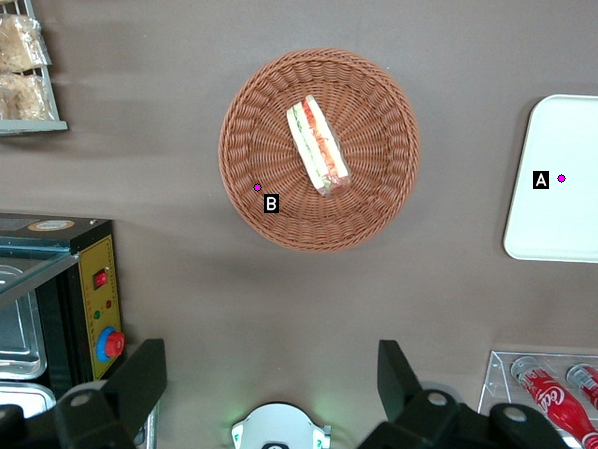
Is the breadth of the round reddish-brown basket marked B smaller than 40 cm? Yes.
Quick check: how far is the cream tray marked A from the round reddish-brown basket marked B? Around 49.2 cm.
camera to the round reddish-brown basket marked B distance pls It's about 58.5 cm away.
